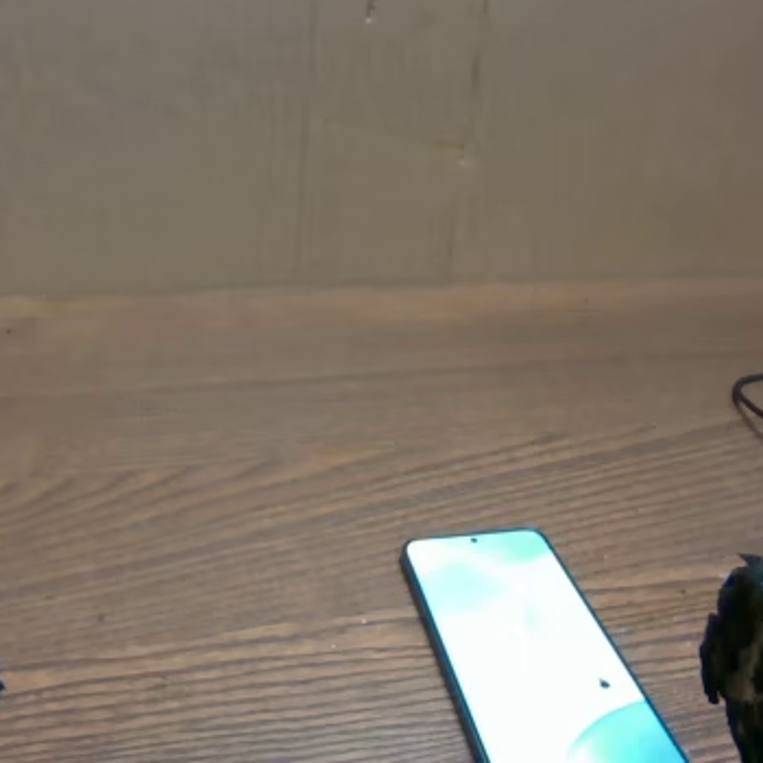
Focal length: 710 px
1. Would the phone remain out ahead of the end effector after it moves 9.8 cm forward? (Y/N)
Y.
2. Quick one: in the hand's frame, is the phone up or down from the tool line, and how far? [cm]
16.5 down
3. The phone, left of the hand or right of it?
right
